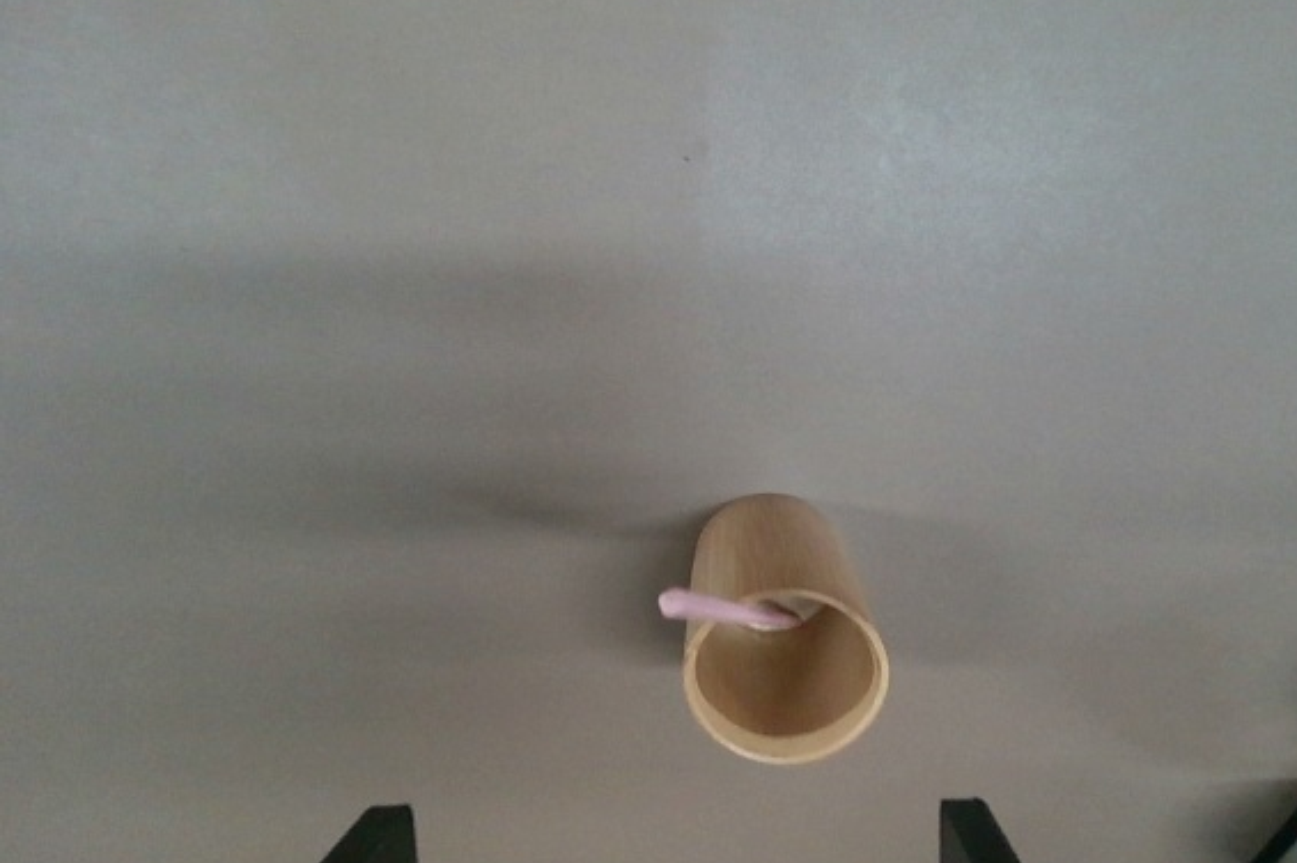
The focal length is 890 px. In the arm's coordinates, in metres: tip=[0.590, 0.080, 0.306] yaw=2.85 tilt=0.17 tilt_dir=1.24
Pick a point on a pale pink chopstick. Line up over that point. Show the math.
Pale pink chopstick: at (685, 604)
Where the gripper would land: (716, 439)
Offset right in the image ~ -0.005 m
Offset up in the image ~ -0.007 m
Image right, in the arm's axes = (cos(yaw), sin(yaw)) = (cos(2.85), sin(2.85)) = (-0.958, 0.287)
Image up, in the arm's axes = (-sin(yaw), cos(yaw)) = (-0.287, -0.958)
Move = offset right * image right + offset up * image up = -0.005 * (-0.958, 0.287) + (-0.007) * (-0.287, -0.958) = (0.007, 0.005) m
Target = tip + move = (0.590, 0.080) + (0.007, 0.005) = (0.597, 0.085) m
Length of the move = sqrt(0.007**2 + 0.005**2) = 0.009 m
Lined up before moving (within 0.02 m)? 0.009 < 0.02, so yes
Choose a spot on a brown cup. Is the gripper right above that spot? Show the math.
Brown cup: at (783, 696)
Where the gripper would land: (716, 439)
Offset right in the image ~ 0.031 m
Offset up in the image ~ -0.103 m
Image right, in the arm's axes = (cos(yaw), sin(yaw)) = (cos(2.85), sin(2.85)) = (-0.958, 0.287)
Image up, in the arm's axes = (-sin(yaw), cos(yaw)) = (-0.287, -0.958)
Move = offset right * image right + offset up * image up = 0.031 * (-0.958, 0.287) + (-0.103) * (-0.287, -0.958) = (0.000, 0.108) m
Target = tip + move = (0.590, 0.080) + (0.000, 0.108) = (0.590, 0.188) m
Length of the move = sqrt(0.000**2 + 0.108**2) = 0.108 m
Lined up (within 0.02 m)? 0.108 >= 0.02, so no
